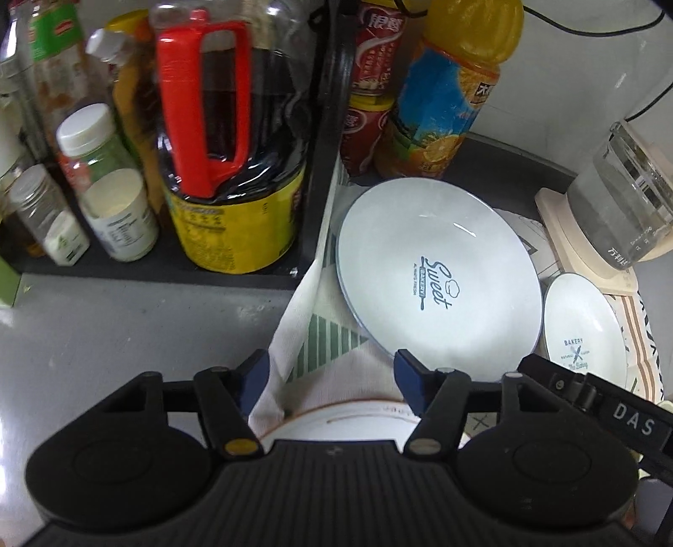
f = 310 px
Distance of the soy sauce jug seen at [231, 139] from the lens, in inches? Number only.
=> 5.8
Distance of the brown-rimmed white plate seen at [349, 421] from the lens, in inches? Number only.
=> 7.5
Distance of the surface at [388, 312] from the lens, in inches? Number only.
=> 10.0
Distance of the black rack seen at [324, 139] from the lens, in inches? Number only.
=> 5.0
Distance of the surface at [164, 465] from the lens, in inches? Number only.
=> 1.9
